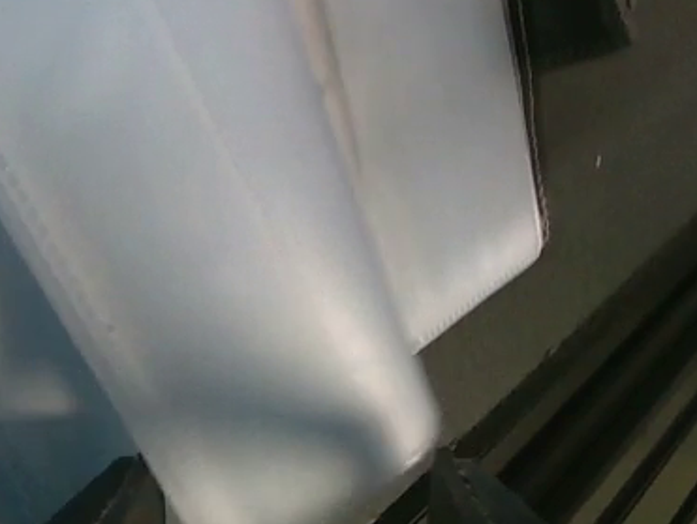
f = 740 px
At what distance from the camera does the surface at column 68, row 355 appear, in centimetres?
9.4

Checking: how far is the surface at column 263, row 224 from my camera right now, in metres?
0.105

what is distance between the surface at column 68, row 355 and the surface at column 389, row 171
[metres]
0.062

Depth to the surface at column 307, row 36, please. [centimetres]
11.1

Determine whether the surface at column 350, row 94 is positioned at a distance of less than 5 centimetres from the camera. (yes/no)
No.

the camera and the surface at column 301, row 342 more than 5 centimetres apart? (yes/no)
Yes.

